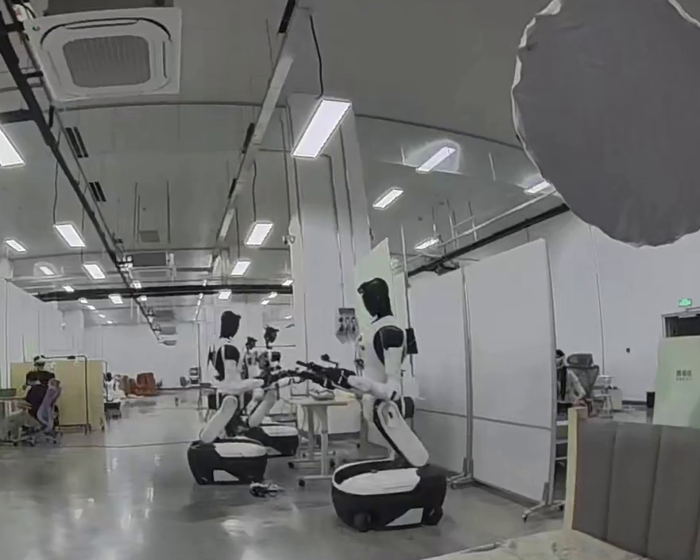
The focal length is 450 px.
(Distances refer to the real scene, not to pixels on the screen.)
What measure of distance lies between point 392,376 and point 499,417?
1.205 meters

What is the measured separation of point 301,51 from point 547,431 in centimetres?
540.2

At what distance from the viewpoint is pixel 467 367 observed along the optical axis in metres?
3.774

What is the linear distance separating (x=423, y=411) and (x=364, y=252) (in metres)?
3.045

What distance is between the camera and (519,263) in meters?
3.224

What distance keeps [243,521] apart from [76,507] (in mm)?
1442

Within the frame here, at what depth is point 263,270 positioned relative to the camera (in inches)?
344.08

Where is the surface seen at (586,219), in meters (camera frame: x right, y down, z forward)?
(0.844, -0.247, 1.510)

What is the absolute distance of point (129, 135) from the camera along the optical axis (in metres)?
7.098

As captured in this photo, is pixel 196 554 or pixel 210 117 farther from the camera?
pixel 210 117

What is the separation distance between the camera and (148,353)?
7.355m

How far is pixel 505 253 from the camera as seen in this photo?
11.060ft

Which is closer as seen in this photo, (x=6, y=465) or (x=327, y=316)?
(x=6, y=465)

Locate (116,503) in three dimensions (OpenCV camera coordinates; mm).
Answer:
(-1821, 1762, 2928)

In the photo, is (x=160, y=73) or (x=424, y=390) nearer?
(x=160, y=73)

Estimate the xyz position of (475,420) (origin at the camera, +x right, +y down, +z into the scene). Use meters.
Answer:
(1.089, 1.104, 3.620)

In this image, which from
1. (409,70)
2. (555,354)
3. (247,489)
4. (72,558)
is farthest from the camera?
(409,70)

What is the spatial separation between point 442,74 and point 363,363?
5.355 m

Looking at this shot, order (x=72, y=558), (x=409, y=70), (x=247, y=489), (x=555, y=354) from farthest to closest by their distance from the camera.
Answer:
(x=409, y=70) > (x=247, y=489) > (x=555, y=354) > (x=72, y=558)

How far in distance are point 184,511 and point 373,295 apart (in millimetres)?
2072

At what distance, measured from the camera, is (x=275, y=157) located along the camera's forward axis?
7.855 m

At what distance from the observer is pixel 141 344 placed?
737.4cm

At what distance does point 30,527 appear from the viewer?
2.181 m
